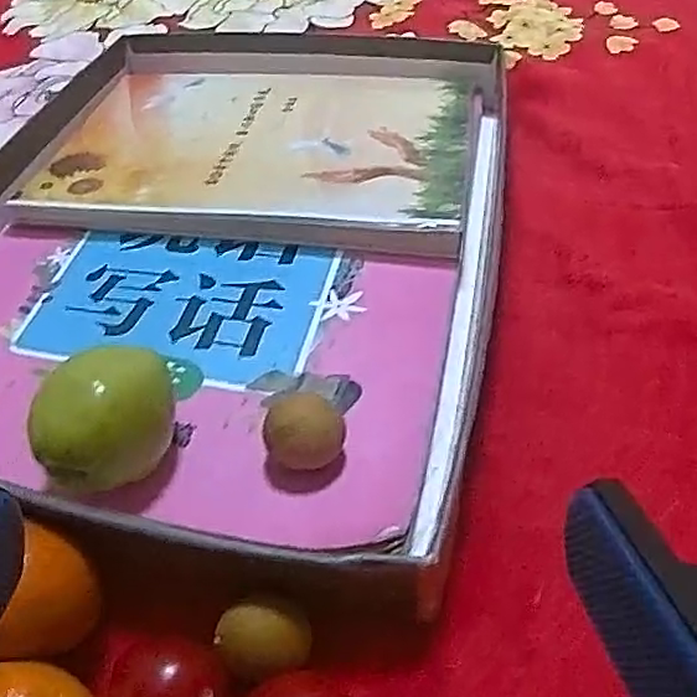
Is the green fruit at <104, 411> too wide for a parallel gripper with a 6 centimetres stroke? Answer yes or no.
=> no
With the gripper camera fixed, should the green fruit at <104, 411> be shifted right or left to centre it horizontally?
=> right
